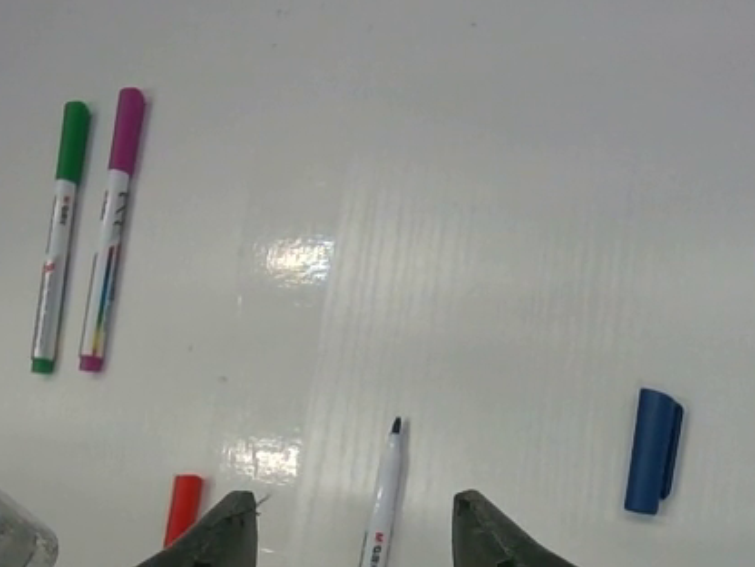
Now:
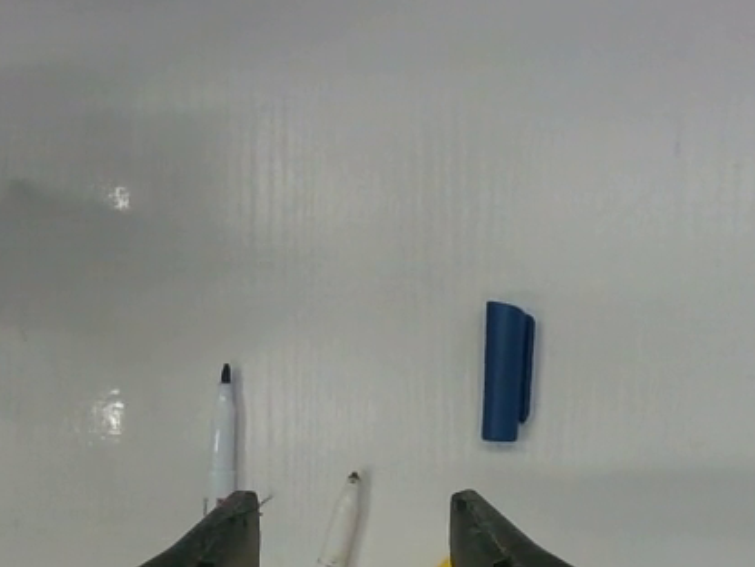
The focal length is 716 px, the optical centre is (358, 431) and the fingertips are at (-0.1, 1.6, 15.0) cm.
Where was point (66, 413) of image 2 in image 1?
[252, 446]
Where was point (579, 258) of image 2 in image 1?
[731, 358]
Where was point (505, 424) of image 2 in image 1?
[647, 498]
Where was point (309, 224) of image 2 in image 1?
[479, 303]
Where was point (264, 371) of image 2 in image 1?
[429, 426]
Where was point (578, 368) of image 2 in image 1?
[721, 454]
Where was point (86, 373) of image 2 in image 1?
[272, 413]
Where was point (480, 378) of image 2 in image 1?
[627, 455]
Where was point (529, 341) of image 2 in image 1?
[676, 426]
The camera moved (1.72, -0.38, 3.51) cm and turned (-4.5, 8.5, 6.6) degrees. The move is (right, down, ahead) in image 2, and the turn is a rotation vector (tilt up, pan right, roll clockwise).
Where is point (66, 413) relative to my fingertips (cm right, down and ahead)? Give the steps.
Match in image 1: (252, 446)
Lens distortion: small
With the camera's turn undone = (252, 446) rotated by (4.5, -8.5, -6.6) degrees = (139, 408)
Disparity in x = 139 - 66 = 73 px
Pixels from centre = 139 - 358 = -219 px
Depth = (focal length * move right - pixels from centre * move ahead) / disparity = (716 * 1.72 - (-219) * 3.51) / 73 = (1231.52 - (-768.69)) / 73 = 2000.21 / 73 = 27.4 cm
Right of the camera = (x - centre x) * depth / focal length = (66 - 358) * 27.4 / 716 = -11.2 cm
Down from the camera = (y - centre y) * depth / focal length = (413 - 431) * 27.4 / 716 = -0.7 cm
From the fingertips = (right, down, depth) - fingertips = (-11.2, -0.7, 27.4) - (-0.1, 1.6, 15.0) = (-11.1, -2.3, 12.4) cm
Between the fingers? no
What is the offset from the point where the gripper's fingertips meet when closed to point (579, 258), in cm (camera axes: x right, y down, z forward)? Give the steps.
Match in image 1: (731, 358)
Lens distortion: small, but the point shifts too little to triangulate reliably
Depth by eye: about 21.3 cm
Right of the camera = (x - centre x) * depth / focal length = (579 - 358) * 21.3 / 716 = 6.6 cm
Down from the camera = (y - centre y) * depth / focal length = (258 - 431) * 21.3 / 716 = -5.1 cm
From the fingertips = (right, down, depth) - fingertips = (6.6, -5.1, 21.3) - (-0.1, 1.6, 15.0) = (6.7, -6.7, 6.3) cm
Between the fingers? no
